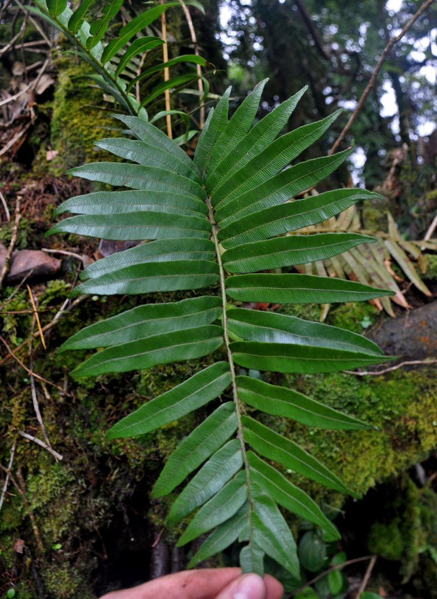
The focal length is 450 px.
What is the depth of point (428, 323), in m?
0.31
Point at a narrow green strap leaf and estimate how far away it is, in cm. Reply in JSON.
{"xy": [298, 289], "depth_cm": 20.9}
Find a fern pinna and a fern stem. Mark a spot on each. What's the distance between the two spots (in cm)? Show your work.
Fern pinna: at (231, 257), depth ≈ 22.7 cm
Fern stem: at (228, 348), depth ≈ 22.0 cm
Gap across the image ≈ 4.5 cm
Depth gap = 22.7 − 22.0 = 0.7 cm
Straight-line distance = √(gap across the image² + depth gap²) = √(4.5² + 0.7²) = 4.6 cm
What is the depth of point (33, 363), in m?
0.28
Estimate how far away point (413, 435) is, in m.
0.30
